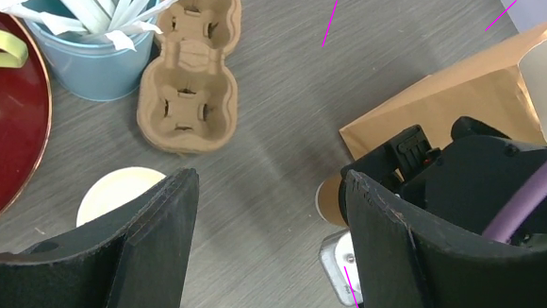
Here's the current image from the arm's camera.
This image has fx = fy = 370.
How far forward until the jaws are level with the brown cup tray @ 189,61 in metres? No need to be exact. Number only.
0.24
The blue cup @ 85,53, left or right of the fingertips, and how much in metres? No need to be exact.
0.15 left
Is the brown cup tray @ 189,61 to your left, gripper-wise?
Yep
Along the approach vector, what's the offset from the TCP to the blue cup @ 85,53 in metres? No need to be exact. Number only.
0.15
